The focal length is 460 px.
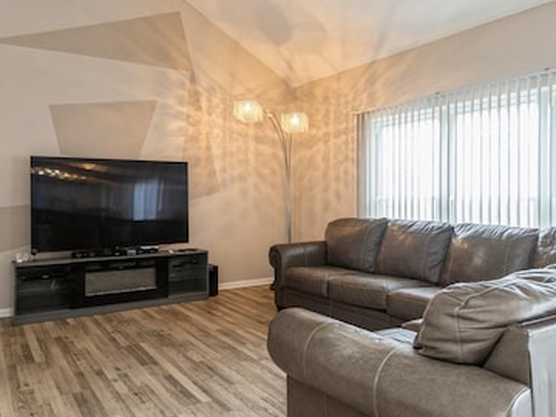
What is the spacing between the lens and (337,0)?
4.33 metres

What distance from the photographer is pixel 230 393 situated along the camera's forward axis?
2776mm

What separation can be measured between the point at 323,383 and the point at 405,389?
0.37 metres

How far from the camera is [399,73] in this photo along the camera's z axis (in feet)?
15.7

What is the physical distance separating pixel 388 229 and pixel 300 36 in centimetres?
237

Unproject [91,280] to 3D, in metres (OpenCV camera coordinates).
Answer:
(-1.87, 0.71, 4.48)

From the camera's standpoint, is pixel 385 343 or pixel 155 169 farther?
pixel 155 169

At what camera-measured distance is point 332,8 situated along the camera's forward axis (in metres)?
4.45

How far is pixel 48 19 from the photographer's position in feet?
14.4

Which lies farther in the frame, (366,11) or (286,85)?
(286,85)

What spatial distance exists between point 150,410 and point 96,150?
10.00ft

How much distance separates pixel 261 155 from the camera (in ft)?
19.5

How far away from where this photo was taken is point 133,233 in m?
4.73

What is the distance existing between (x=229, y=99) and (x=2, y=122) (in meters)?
2.56

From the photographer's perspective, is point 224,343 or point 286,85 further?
point 286,85

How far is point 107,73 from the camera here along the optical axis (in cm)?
477

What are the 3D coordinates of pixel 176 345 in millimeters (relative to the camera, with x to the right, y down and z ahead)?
(-809, 1075, 3620)

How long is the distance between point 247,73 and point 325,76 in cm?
97

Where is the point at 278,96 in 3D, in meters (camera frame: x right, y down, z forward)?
(0.00, -1.49, 6.03)

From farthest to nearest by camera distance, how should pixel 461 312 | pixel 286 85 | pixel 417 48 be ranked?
pixel 286 85 > pixel 417 48 > pixel 461 312

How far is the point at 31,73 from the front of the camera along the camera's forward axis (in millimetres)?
4329

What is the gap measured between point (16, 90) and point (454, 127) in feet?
13.8

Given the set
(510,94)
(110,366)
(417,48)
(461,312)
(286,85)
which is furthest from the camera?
(286,85)
